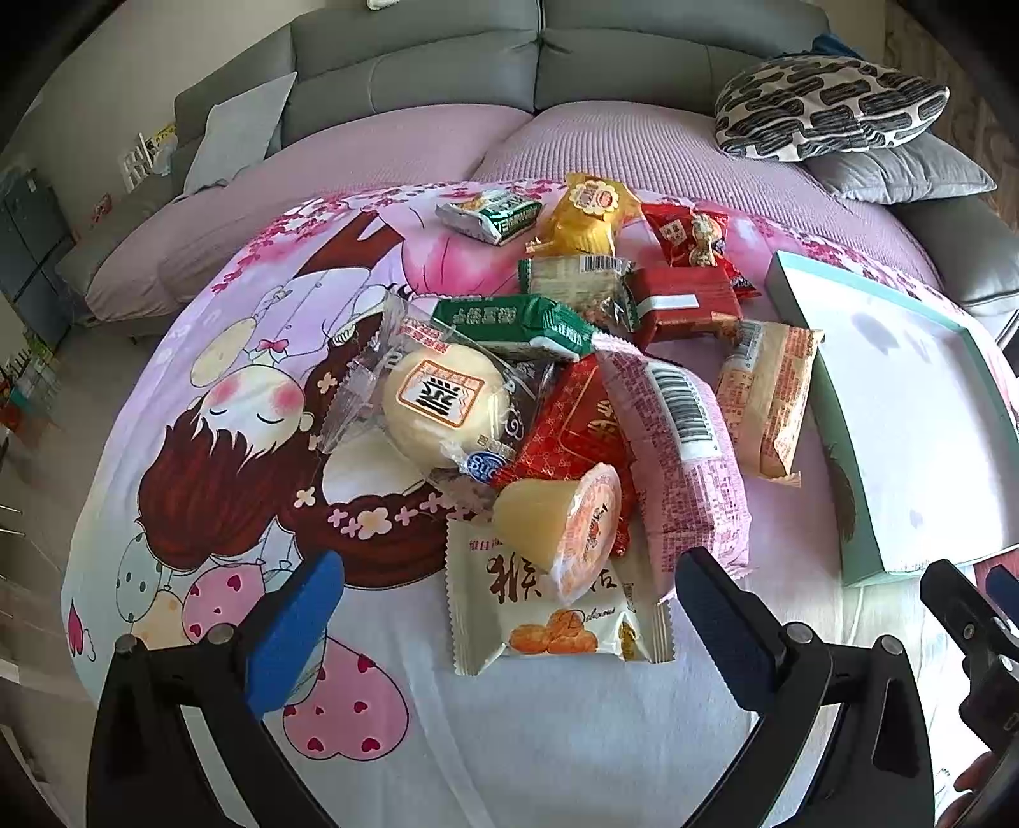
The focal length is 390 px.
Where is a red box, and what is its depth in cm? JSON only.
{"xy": [685, 303], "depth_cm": 19.7}
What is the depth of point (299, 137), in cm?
77.0
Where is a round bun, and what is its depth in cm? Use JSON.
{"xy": [446, 405], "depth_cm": 15.4}
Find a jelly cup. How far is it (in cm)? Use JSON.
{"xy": [564, 520], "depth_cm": 11.3}
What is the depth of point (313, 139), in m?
0.669
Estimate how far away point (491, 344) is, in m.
0.179
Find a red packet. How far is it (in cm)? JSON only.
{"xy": [574, 427], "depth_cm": 17.0}
